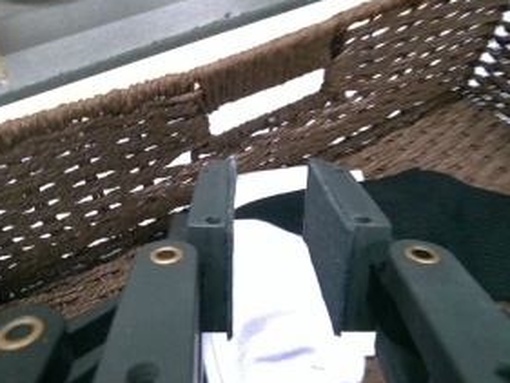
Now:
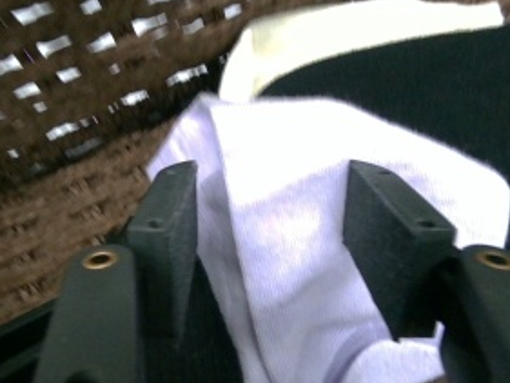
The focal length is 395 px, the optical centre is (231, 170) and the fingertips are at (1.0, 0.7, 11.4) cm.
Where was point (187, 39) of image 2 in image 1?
[182, 187]
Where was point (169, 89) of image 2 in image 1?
[169, 216]
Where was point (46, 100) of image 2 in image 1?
[99, 220]
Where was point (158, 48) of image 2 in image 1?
[166, 191]
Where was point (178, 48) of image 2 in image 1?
[177, 192]
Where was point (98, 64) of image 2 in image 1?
[132, 200]
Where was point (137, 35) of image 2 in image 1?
[155, 184]
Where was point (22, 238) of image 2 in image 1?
[66, 310]
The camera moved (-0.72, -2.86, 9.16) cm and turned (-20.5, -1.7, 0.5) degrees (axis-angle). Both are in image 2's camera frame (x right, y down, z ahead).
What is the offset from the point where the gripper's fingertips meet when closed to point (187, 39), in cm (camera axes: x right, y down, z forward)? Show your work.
Match in image 1: (182, 187)
Lens distortion: small
Without the rotation = (182, 187) rotated by (20.5, 1.7, -0.5) degrees = (191, 42)
Disparity in x = 191 − 187 = 4 px, too small to triangulate
Estimated depth ≈ 13.3 cm
Right of the camera = (x − centre x) × depth / focal length = (187 − 231) × 13.3 / 395 = -1.5 cm
Down from the camera = (y − centre y) × depth / focal length = (39 − 170) × 13.3 / 395 = -4.4 cm
Offset = (right, down, depth) − fingertips = (-1.5, -4.4, 13.3) − (1.0, 0.7, 11.4) = (-2.5, -5.1, 1.9) cm
If I closed now, would that point be between the fingertips? no
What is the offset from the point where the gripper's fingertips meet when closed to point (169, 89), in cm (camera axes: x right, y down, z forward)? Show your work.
Match in image 1: (169, 216)
Lens distortion: small
Without the rotation = (169, 216) rotated by (20.5, 1.7, -0.5) degrees = (180, 73)
Disparity in y = 73 − 89 = -16 px
Pixels from centre = 73 − 170 = -97 px
Depth = (focal length × move down − pixels from centre × move ahead) / disparity = (395 × (-2.86) − (-97) × 9.16) / (-16) = (-1129.7 − (-888.52)) / (-16) = -241.18 / (-16) = 15.1 cm
Right of the camera = (x − centre x) × depth / focal length = (169 − 231) × 15.1 / 395 = -2.4 cm
Down from the camera = (y − centre y) × depth / focal length = (89 − 170) × 15.1 / 395 = -3.1 cm
Offset = (right, down, depth) − fingertips = (-2.4, -3.1, 15.1) − (1.0, 0.7, 11.4) = (-3.4, -3.8, 3.7) cm
If I closed now, would that point be between the fingertips? no
